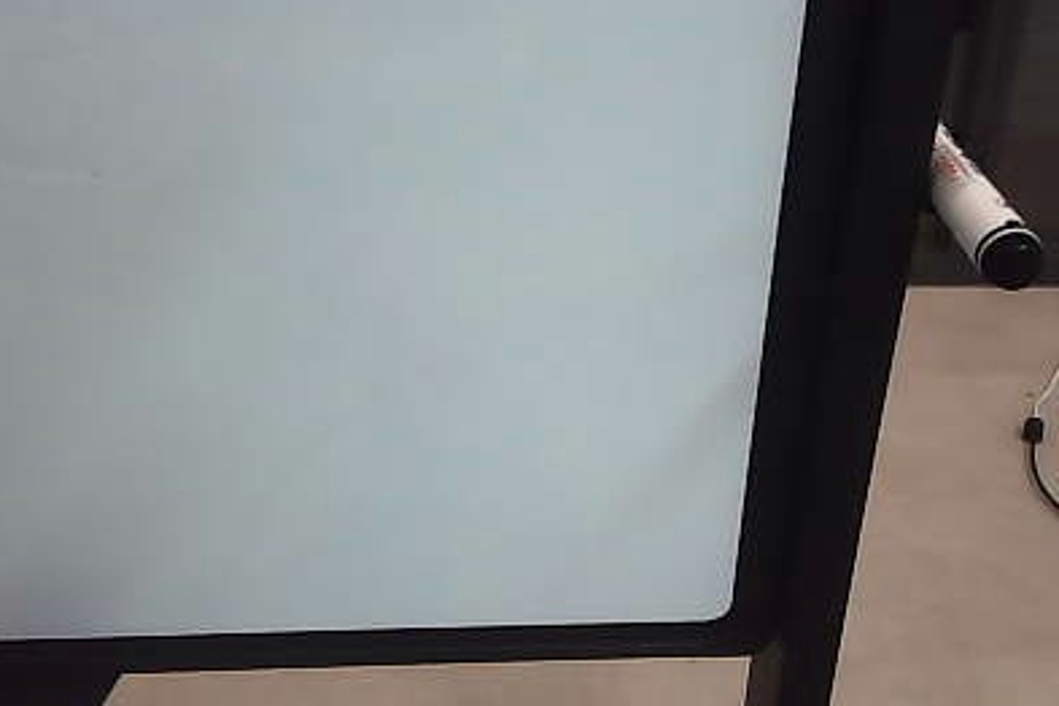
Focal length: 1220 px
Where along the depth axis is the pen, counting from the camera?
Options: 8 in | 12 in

12 in

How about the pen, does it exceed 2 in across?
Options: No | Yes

No

